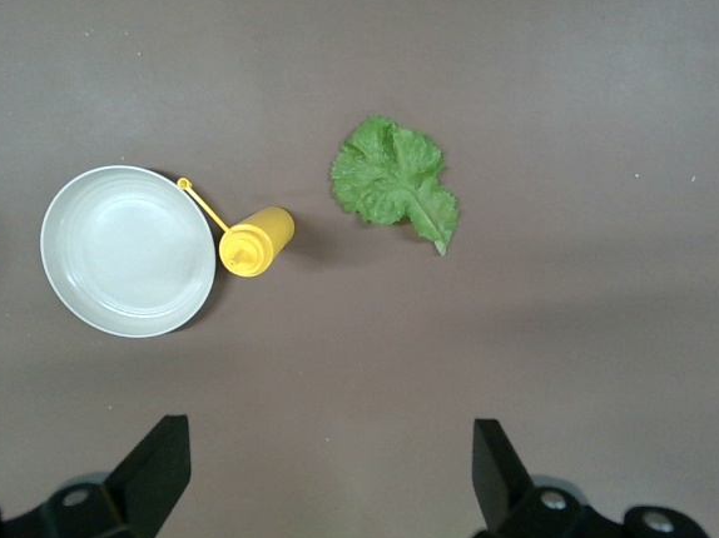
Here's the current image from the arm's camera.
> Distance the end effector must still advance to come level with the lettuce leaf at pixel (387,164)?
384mm.
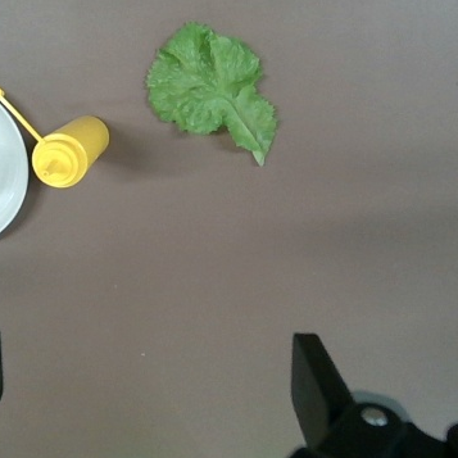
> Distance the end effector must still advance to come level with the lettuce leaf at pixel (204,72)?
384mm.
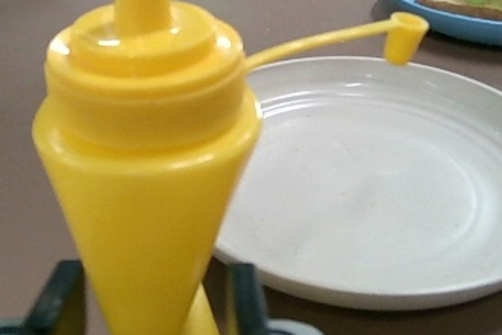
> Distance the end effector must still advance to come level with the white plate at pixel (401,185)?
123mm.
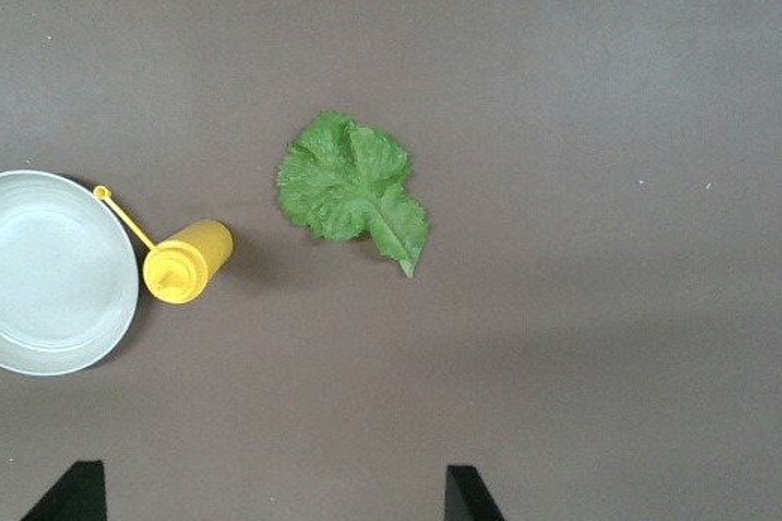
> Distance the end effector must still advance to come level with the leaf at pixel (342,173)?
387mm.
